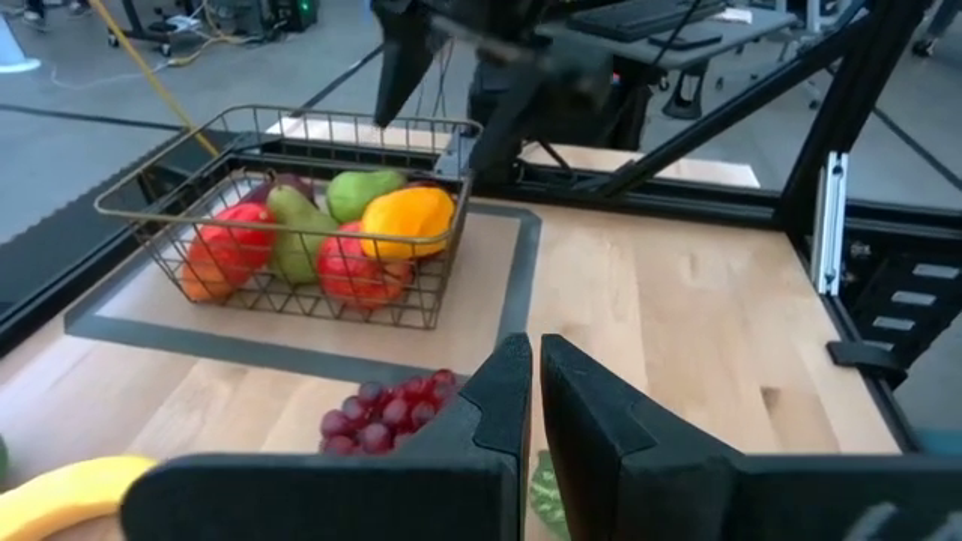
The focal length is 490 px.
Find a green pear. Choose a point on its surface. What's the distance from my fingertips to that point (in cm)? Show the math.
Where the fingertips would meet: at (529, 360), depth: about 11.0 cm
Green pear: at (292, 265), depth: about 44.6 cm
Ahead = object depth - fingertip depth = 44.6 - 11.0 = 33.6 cm
Right of the fingertips: about -18.7 cm
Down from the fingertips: about -2.8 cm
Distance = sqrt(ahead^2 + right^2 + down^2) = sqrt(33.6^2 + (-18.7)^2 + (-2.8)^2) = 38.6 cm
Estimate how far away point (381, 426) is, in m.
0.321
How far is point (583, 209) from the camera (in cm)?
60.9
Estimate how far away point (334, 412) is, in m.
0.341
